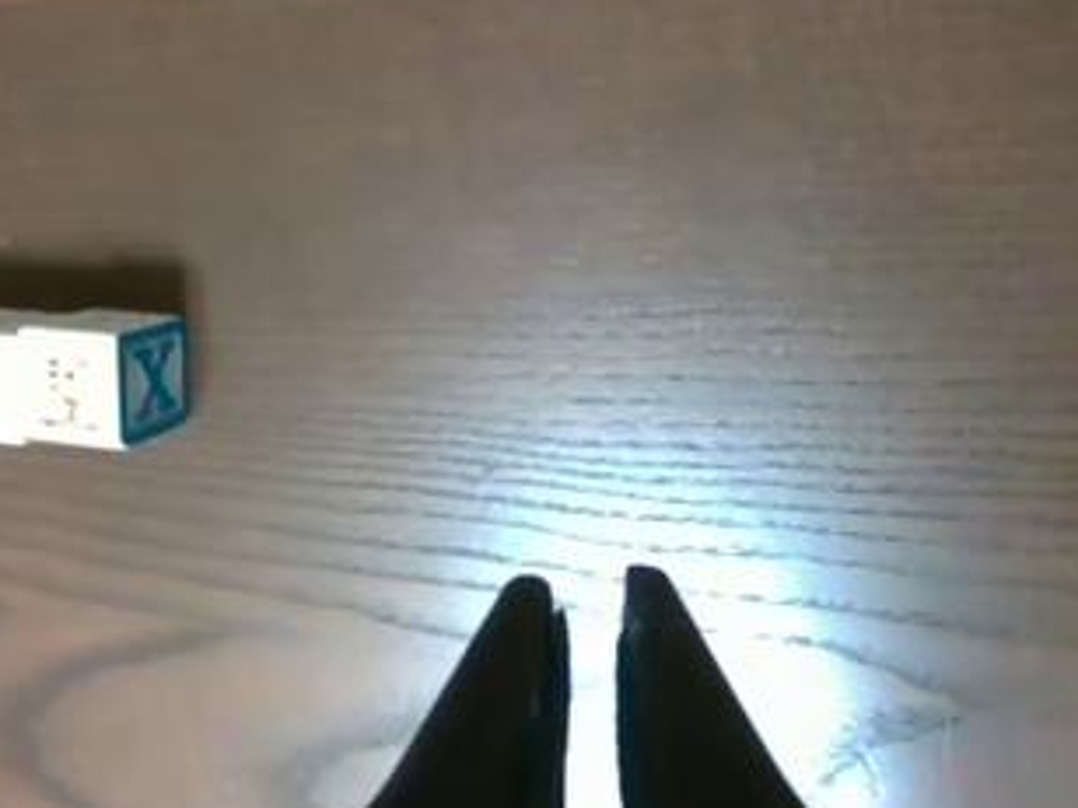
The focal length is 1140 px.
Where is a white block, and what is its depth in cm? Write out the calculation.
Position in the image: (106, 358)
Edge pixels: (33, 381), (187, 381)
Apparent size = 187 - 33 = 154 px
Actual size ~ 3.8 cm
Distance = focal length * actual size / apparent size = 1140 * 3.8 / 154 = 28.1 cm
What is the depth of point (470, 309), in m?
0.287
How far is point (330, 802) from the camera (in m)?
0.316
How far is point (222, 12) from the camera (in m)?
0.299
